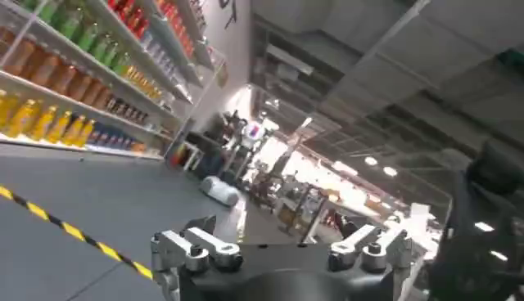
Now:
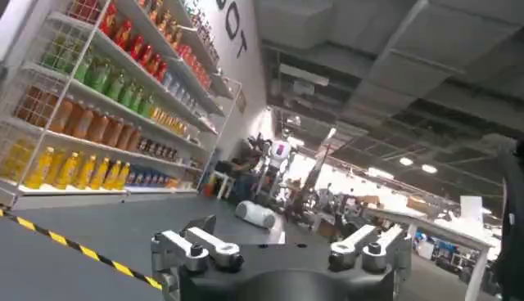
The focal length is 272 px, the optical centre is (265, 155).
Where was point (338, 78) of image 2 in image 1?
[322, 69]
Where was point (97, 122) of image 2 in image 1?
[62, 71]
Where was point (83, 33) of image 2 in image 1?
out of view
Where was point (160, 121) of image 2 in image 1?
[133, 81]
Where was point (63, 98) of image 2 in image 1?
[23, 37]
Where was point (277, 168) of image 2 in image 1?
[248, 149]
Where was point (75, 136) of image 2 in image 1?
[34, 82]
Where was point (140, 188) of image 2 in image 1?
[103, 148]
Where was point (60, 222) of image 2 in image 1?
[8, 174]
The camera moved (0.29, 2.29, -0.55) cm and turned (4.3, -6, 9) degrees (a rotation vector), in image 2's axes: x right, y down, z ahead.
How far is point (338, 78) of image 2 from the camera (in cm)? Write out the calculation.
In image 1: (322, 69)
Lens distortion: small
Corrected for the turn = (322, 69) rotated by (-4.3, 6, -9) degrees = (338, 79)
Parallax in y = 79 − 78 = 1 px, too small to triangulate
Depth ≈ 604.2 cm
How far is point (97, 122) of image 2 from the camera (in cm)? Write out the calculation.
In image 1: (62, 71)
Lens distortion: small
Corrected for the turn = (62, 71) rotated by (-4.3, 6, -9) degrees = (98, 125)
Parallax in y = 125 − 122 = 3 px, too small to triangulate
Depth ≈ 177.7 cm
